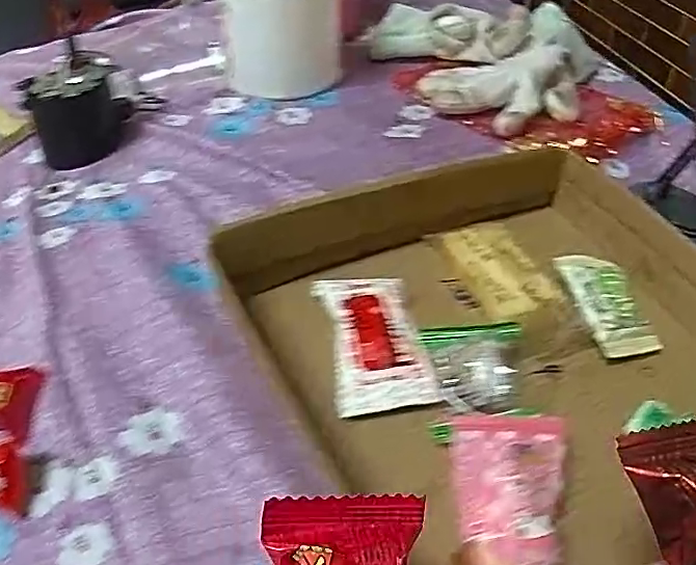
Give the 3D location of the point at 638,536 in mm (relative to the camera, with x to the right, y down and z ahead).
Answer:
(107, 88, 202)

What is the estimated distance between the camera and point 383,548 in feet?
0.37

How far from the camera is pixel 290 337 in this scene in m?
0.27

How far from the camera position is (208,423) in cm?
23.9

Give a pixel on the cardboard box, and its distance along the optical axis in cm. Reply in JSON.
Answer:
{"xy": [398, 209], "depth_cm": 30.8}

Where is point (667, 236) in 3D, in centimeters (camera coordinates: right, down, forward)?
(15.8, -3.0, 29.2)

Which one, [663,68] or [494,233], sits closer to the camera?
[494,233]

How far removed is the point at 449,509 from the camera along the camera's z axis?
211 mm

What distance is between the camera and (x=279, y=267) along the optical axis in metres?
0.29

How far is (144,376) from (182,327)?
0.03 metres

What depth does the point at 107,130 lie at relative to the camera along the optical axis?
0.39 metres

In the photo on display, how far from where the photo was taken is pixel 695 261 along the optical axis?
28.0cm

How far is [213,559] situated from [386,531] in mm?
107

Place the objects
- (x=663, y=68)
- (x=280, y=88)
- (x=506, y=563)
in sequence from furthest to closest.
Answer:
(x=663, y=68), (x=280, y=88), (x=506, y=563)

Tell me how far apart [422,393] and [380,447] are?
28mm

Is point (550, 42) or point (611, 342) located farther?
point (550, 42)

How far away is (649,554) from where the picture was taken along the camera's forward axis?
196 mm

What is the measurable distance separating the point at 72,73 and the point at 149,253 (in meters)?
0.16
